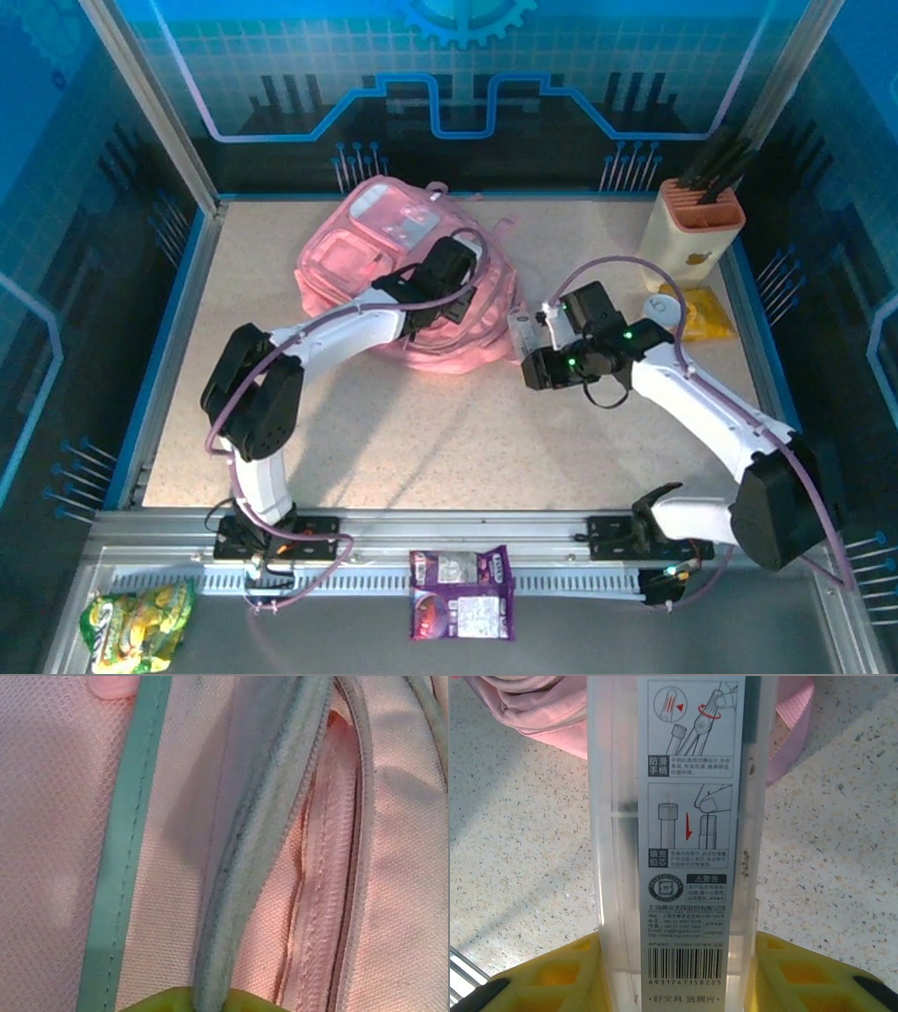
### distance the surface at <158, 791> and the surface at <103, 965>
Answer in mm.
46 millimetres.

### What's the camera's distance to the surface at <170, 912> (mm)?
115 millimetres.

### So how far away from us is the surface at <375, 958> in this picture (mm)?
121 millimetres.

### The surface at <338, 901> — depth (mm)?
124 millimetres.

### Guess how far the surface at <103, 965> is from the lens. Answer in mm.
109 millimetres.

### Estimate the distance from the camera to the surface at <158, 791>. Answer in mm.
118 millimetres.

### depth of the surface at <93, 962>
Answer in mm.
109 millimetres.

